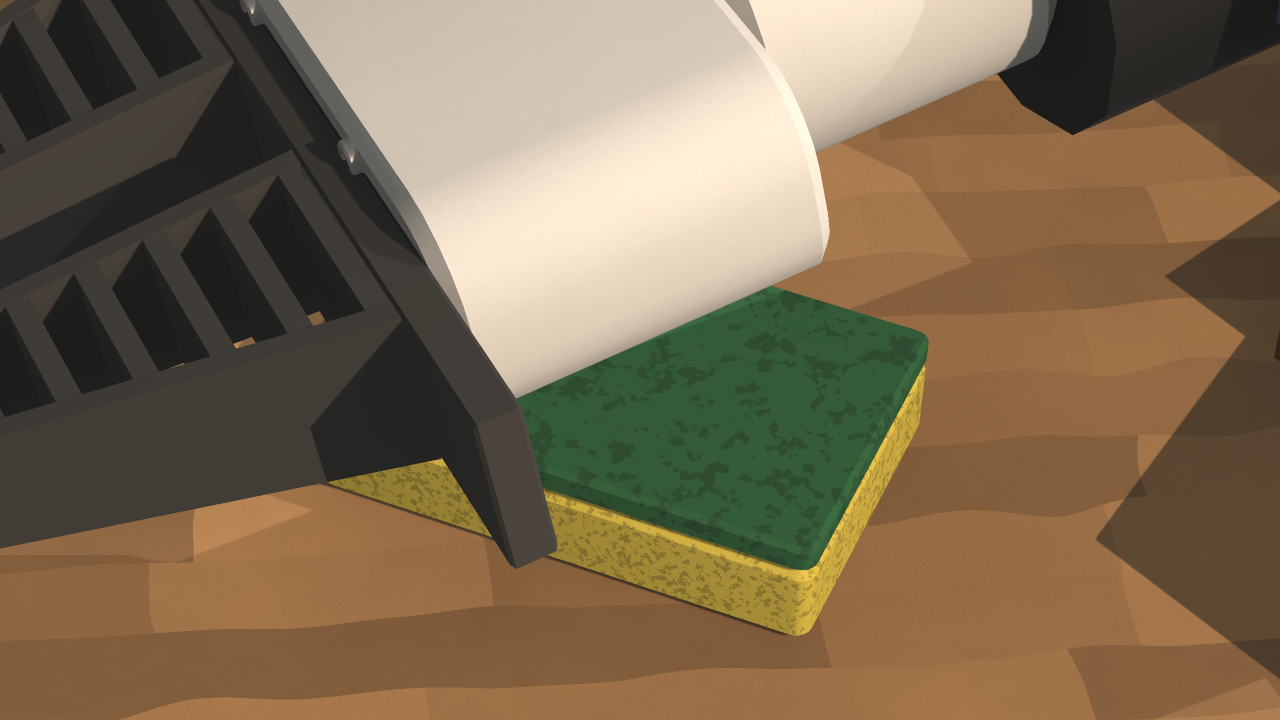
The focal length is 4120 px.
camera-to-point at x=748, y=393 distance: 76.9 cm
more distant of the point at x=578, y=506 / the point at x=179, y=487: the point at x=578, y=506
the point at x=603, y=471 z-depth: 75.2 cm
